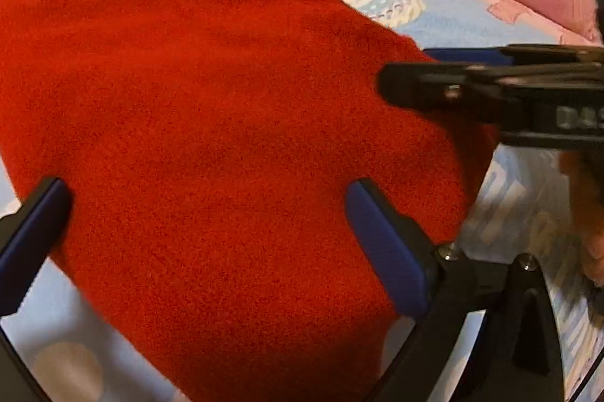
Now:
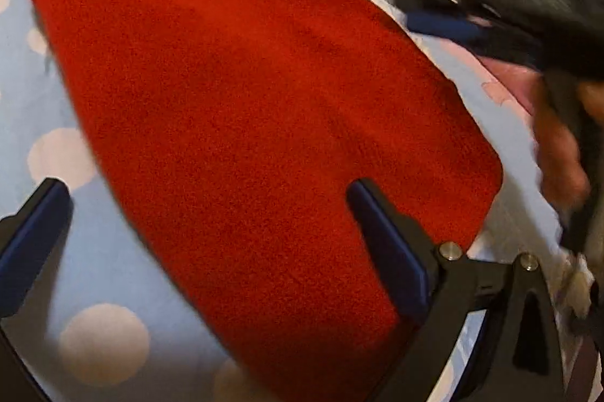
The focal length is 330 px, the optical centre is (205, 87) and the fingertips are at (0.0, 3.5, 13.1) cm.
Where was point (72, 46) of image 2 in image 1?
[7, 125]
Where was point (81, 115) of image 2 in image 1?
[22, 182]
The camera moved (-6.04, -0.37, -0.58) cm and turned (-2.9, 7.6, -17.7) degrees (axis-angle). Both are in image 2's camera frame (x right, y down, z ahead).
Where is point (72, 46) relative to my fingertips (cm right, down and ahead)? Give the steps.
In image 1: (7, 125)
Lens distortion: too large to triangulate
Depth by eye: about 13.4 cm
Right of the camera: about -5.8 cm
Down from the camera: about -1.8 cm
From the fingertips = (right, down, depth) - fingertips = (-5.8, -1.8, 13.4) - (0.0, 3.5, 13.1) = (-5.8, -5.3, 0.3) cm
Between the fingers? no
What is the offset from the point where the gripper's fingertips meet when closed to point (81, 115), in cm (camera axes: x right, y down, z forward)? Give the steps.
In image 1: (22, 182)
Lens distortion: too large to triangulate
Depth by eye: about 12.5 cm
Right of the camera: about -4.9 cm
Down from the camera: about 1.1 cm
From the fingertips = (right, down, depth) - fingertips = (-4.9, 1.1, 12.5) - (0.0, 3.5, 13.1) = (-4.9, -2.4, -0.6) cm
Between the fingers? no
